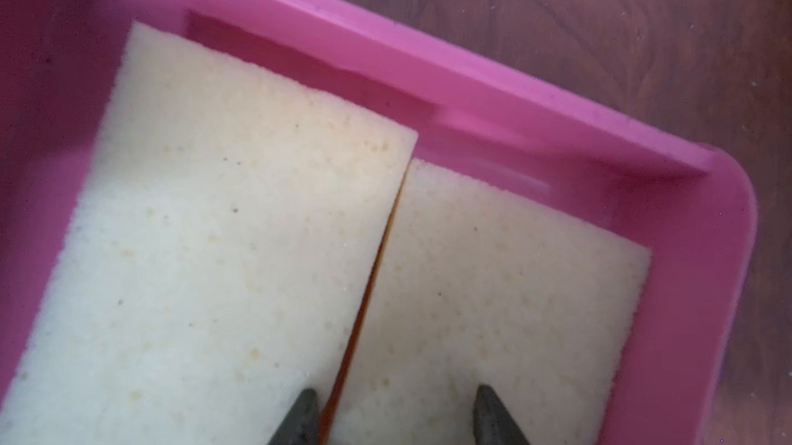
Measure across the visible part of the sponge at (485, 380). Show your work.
Actual size ≈ 6.8 cm
Edges: (355, 344), (603, 414)
Apparent size = √((603 − 355)² + (414 − 344)²) = 258 px
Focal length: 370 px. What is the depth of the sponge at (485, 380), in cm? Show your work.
Distance = focal length × actual size / apparent size = 370 × 6.8 / 258 = 9.8 cm
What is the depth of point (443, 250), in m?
0.095
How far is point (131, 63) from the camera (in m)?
0.092
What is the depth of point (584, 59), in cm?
14.8
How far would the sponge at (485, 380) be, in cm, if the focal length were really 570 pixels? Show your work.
Distance = focal length × actual size / apparent size = 570 × 6.8 / 258 = 15.0 cm
